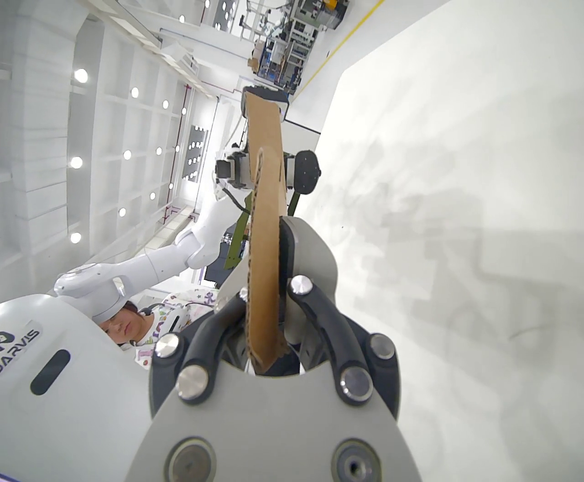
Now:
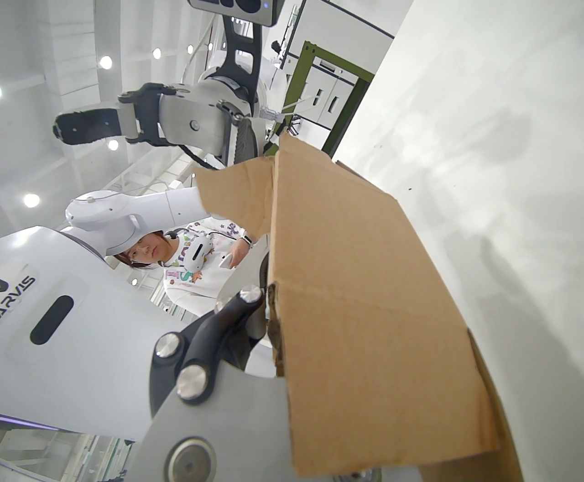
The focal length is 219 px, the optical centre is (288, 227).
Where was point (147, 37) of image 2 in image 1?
[118, 141]
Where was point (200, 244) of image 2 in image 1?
[177, 316]
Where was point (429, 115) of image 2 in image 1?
[346, 179]
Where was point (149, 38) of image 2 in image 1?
[121, 141]
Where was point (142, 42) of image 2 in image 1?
[113, 145]
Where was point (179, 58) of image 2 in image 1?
[149, 159]
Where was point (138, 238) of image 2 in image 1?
[122, 303]
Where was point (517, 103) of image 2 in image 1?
[384, 162]
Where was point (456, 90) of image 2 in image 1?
[357, 162]
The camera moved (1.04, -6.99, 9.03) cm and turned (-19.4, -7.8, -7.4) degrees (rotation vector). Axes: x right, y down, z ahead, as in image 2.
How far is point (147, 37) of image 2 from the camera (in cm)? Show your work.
In image 1: (118, 141)
Lens distortion: too large to triangulate
Estimated depth ≈ 385.0 cm
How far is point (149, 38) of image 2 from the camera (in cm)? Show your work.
In image 1: (121, 141)
Lens distortion: too large to triangulate
Estimated depth ≈ 389.4 cm
